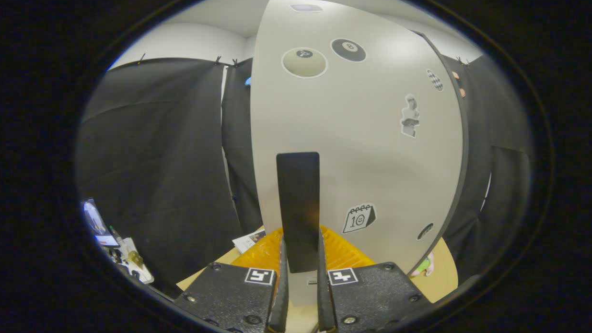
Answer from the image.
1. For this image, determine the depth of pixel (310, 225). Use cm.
11.5 centimetres
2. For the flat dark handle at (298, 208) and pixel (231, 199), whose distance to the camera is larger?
pixel (231, 199)
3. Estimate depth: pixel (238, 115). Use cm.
89.6 centimetres
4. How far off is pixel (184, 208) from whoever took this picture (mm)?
762 millimetres
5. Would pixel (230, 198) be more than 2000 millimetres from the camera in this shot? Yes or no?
no
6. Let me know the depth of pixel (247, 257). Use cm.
8.4 centimetres
